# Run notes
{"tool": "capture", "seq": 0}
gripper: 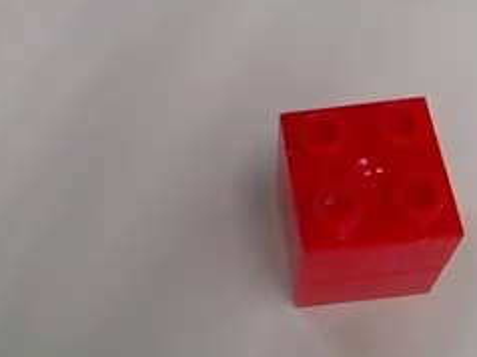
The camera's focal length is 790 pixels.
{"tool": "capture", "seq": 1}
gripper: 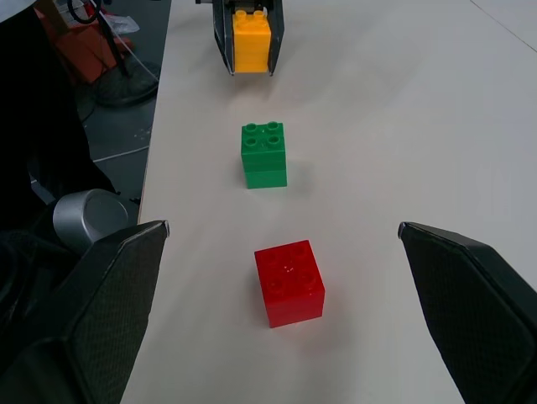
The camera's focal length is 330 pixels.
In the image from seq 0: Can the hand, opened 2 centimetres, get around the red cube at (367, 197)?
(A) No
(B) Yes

(A) No

